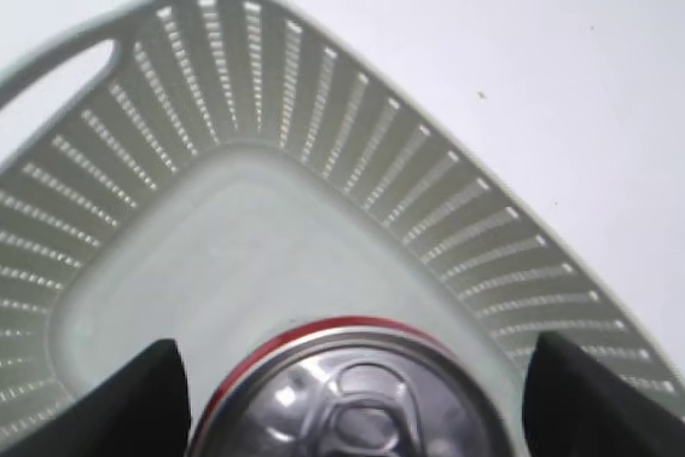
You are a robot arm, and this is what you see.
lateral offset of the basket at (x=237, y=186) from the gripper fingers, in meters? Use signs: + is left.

0.046

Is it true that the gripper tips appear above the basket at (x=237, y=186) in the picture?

no

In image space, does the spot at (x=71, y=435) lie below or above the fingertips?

below

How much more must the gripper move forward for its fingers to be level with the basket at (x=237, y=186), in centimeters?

12.5

